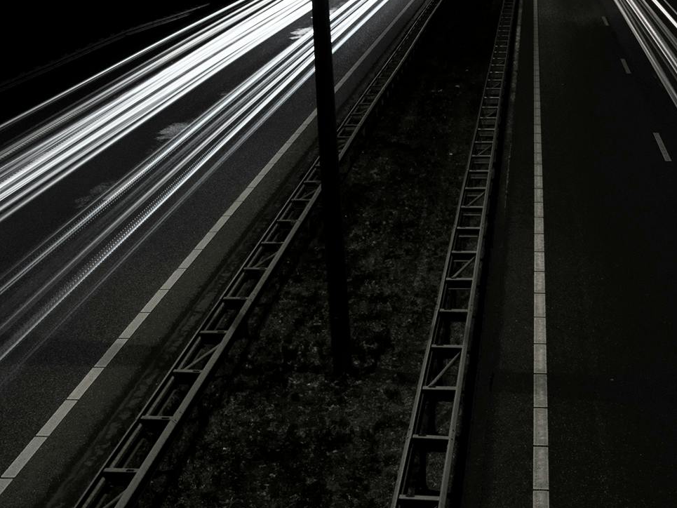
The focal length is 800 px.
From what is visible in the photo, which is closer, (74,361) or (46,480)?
(46,480)

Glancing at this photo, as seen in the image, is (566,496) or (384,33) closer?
(566,496)

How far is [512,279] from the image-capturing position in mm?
12385

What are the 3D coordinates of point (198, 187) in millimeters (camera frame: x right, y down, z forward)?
(-2769, -1342, 16774)

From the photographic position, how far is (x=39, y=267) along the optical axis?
1370 cm

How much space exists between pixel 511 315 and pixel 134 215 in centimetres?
767

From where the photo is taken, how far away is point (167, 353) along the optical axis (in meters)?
11.1

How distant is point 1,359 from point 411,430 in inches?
226

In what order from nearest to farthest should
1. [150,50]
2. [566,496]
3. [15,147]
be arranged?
1. [566,496]
2. [15,147]
3. [150,50]

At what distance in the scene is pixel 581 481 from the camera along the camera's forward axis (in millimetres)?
8102

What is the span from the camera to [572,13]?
32206 millimetres

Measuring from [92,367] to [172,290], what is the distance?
215cm

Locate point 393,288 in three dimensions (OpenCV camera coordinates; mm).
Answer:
(881, 530, 12532)

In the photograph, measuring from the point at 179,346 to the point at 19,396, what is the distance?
1986 mm

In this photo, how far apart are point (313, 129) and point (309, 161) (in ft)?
8.30

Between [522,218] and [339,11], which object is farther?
[339,11]

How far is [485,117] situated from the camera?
1992 centimetres

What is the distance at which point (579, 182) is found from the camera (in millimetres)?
15987

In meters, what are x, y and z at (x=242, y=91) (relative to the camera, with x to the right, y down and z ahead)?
(-2.69, -4.67, 23.69)

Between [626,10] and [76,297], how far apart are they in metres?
28.1

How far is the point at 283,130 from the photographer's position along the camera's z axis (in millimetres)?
20184

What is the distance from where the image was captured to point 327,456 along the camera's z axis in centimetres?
895

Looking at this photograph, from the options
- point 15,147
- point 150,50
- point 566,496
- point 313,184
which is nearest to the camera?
point 566,496
